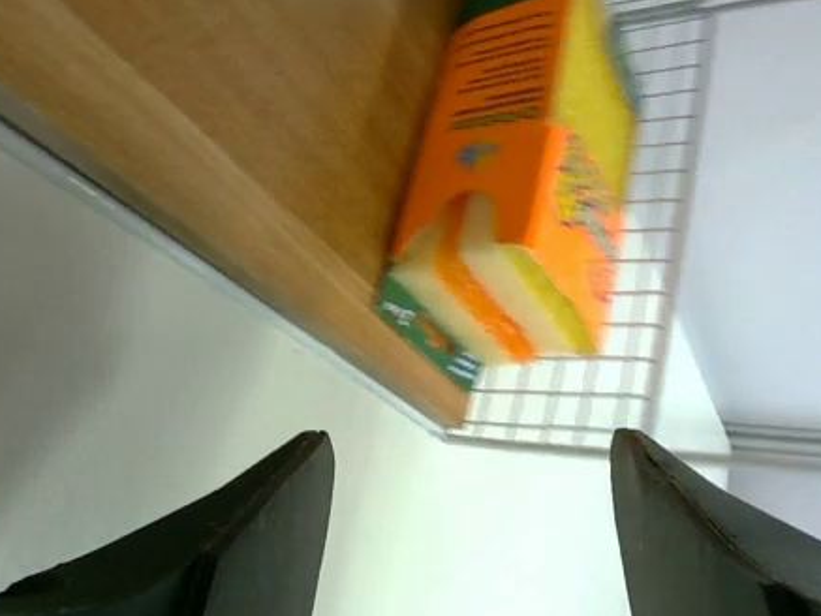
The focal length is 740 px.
Prompt: How far ahead of the fingertips is the wooden board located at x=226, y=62, measured along the gripper's pointing direction?
Response: ~0.070m.

Prompt: Sideways move to line up with the Sponge Daddy pack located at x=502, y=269, please.
Response: 0.009m to the right.

Prompt: What's the approach distance from the fingertips to the Sponge Daddy pack?
Response: ~0.070m.

Prompt: Whether the wooden board is to the gripper's right.
Response: No.

